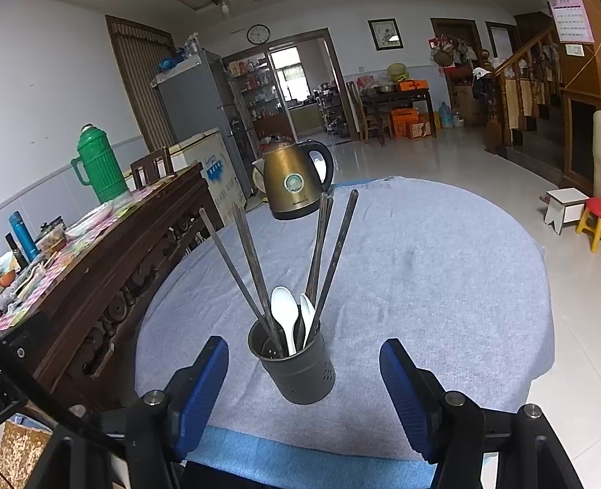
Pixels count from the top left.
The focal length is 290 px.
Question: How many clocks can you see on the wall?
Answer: One

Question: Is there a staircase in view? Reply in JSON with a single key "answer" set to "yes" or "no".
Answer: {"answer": "yes"}

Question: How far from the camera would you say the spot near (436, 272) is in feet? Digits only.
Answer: 1.4

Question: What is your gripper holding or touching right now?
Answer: Nothing

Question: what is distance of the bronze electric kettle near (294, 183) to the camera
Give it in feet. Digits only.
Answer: 2.5

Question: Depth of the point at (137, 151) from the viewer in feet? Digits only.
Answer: 7.0

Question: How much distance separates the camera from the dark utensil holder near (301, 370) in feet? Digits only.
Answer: 0.9

